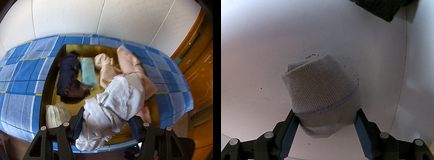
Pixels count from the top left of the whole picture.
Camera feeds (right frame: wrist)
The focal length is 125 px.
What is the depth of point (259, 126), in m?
0.172
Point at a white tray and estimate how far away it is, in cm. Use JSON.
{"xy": [247, 17], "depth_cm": 14.2}
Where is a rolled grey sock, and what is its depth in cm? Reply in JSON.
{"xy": [320, 92], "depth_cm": 9.6}
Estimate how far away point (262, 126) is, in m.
0.171
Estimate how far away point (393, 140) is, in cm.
6.1
